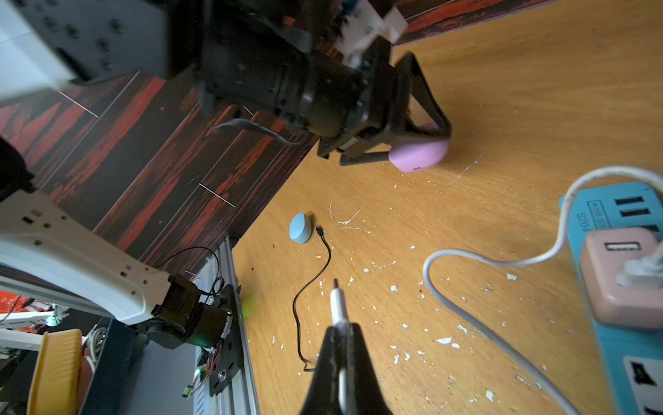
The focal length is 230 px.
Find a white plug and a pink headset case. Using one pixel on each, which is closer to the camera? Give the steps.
White plug: at (338, 302), depth ≈ 10.2 cm
Pink headset case: at (420, 156), depth ≈ 23.2 cm
Compare the depths: 10.2 < 23.2
Closer to the camera: white plug
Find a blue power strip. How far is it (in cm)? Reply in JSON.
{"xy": [609, 212], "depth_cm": 16.8}
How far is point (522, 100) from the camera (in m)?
0.301
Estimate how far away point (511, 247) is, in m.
0.222
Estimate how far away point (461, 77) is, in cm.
40.3
